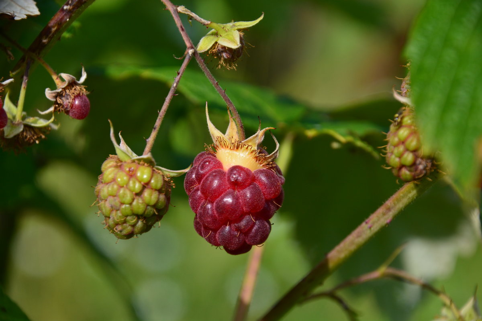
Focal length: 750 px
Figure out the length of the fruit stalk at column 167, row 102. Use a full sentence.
Taking its longest dimension, the fruit stalk at column 167, row 102 measures about 1.8 cm.
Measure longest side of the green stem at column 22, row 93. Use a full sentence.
Lengthwise, the green stem at column 22, row 93 comes in at around 1.0 cm.
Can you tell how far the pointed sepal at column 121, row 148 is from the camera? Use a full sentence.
The pointed sepal at column 121, row 148 sits 12.1 cm from the camera.
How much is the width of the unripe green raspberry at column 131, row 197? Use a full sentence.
Width-wise, the unripe green raspberry at column 131, row 197 comes in at 1.2 cm.
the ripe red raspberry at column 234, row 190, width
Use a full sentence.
The width across the ripe red raspberry at column 234, row 190 works out to 1.5 cm.
